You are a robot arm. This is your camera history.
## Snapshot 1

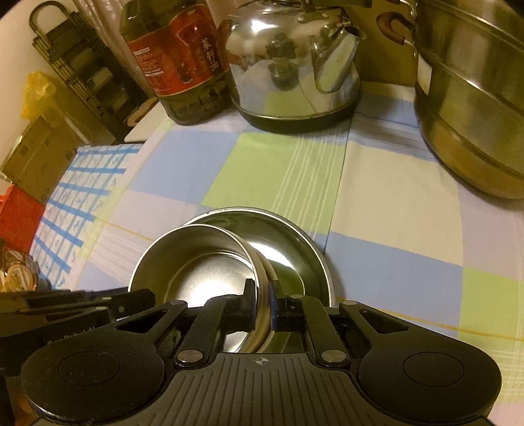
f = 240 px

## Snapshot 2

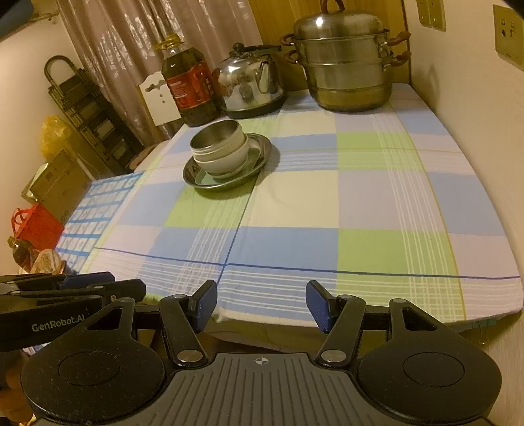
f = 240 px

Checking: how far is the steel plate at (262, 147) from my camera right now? 21.3 inches
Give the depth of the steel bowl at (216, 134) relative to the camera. 20.5 inches
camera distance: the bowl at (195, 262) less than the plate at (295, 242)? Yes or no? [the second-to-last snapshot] Yes
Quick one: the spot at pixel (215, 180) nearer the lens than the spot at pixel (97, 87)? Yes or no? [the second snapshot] Yes
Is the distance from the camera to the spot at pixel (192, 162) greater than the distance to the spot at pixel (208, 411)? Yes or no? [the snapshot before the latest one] Yes
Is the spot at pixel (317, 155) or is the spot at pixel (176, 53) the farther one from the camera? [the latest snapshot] The spot at pixel (176, 53)
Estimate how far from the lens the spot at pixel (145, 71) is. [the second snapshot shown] 62.4 inches
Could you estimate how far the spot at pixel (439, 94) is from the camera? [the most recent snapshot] 17.5 inches
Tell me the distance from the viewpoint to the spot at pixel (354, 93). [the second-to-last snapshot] 12.8 inches
